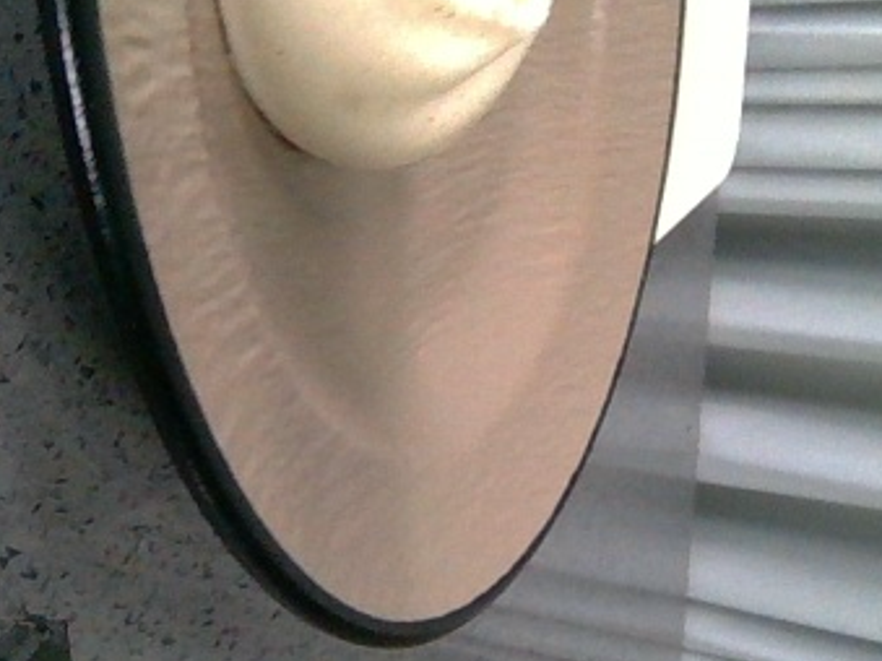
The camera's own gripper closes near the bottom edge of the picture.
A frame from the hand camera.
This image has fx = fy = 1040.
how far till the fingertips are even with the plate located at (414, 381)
0.106 m

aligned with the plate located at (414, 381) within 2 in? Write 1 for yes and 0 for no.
1

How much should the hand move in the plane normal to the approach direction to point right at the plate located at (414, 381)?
0.003 m left and 0.027 m down

